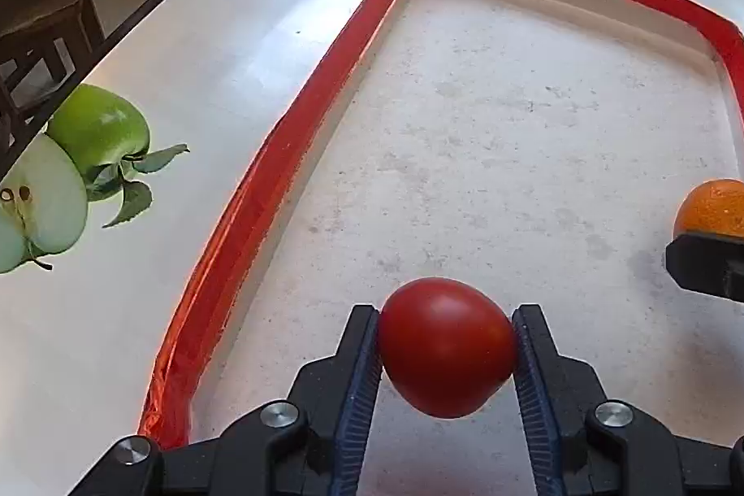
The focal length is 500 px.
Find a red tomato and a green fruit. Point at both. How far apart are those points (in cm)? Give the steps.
Red tomato: at (444, 337), depth: about 10.3 cm
Green fruit: at (33, 216), depth: about 14.0 cm
Difference across the image: about 15.5 cm
Depth difference = 14.0 - 10.3 = 3.7 cm
Straight-line distance = sqrt(difference across the image^2 + depth difference^2) = sqrt(15.5^2 + 3.7^2) = 15.9 cm
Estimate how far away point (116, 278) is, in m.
0.146
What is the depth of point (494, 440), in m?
0.138
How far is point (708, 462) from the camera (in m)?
0.068
